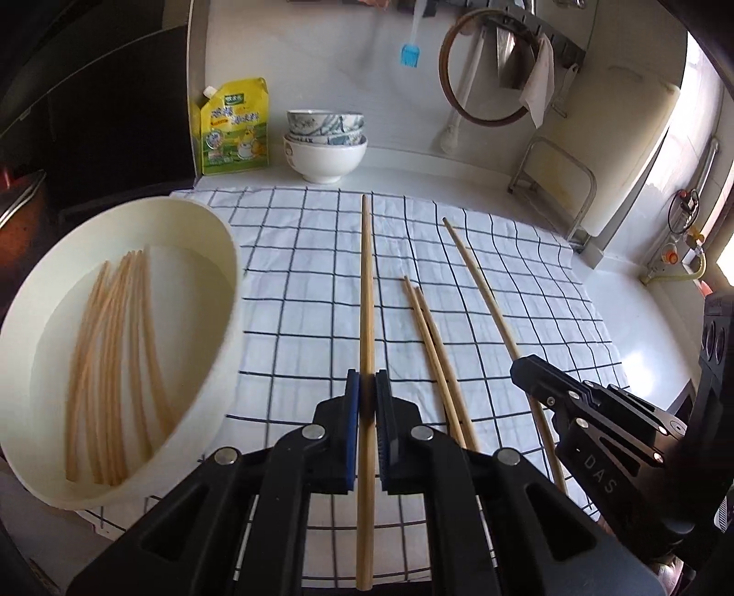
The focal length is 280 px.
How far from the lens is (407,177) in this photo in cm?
48.9

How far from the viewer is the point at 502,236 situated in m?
0.390

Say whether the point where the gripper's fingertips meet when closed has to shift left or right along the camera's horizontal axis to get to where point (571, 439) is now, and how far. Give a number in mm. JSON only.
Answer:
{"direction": "right", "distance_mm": 91}

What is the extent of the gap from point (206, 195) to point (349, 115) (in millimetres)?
233

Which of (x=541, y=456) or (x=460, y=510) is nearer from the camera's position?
(x=460, y=510)

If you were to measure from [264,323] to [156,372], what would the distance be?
0.105 meters

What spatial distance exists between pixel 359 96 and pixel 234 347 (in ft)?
1.533

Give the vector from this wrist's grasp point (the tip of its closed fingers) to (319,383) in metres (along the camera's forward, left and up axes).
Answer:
(0.081, 0.036, -0.025)

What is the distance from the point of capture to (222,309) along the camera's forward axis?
211mm

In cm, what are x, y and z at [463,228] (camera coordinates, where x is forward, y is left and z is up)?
(38.3, -14.2, 11.6)

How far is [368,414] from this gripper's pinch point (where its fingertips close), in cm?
2.3

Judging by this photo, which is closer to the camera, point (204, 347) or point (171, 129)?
point (204, 347)

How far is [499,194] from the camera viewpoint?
537mm

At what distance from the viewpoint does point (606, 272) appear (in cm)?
43.9

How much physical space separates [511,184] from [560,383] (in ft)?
1.922

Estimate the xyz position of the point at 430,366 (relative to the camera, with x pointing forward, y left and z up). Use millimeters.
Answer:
(237, -55, -51)

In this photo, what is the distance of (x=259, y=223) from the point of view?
32.4 centimetres

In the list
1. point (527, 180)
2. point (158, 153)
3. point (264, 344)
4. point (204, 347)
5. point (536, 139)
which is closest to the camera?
point (204, 347)

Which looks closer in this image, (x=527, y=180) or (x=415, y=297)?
(x=415, y=297)

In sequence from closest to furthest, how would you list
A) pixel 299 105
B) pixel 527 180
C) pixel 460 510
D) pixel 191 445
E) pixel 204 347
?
1. pixel 460 510
2. pixel 191 445
3. pixel 204 347
4. pixel 299 105
5. pixel 527 180

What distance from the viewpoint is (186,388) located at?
165 mm

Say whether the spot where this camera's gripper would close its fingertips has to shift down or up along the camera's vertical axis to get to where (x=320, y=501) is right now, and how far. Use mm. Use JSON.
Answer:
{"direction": "down", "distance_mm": 94}

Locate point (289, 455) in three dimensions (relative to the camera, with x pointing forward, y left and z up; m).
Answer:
(0.064, 0.020, -0.039)

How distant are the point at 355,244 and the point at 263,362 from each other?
0.585 feet

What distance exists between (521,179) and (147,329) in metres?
0.734

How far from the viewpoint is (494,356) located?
10.01 inches

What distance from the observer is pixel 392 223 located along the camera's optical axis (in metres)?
0.362
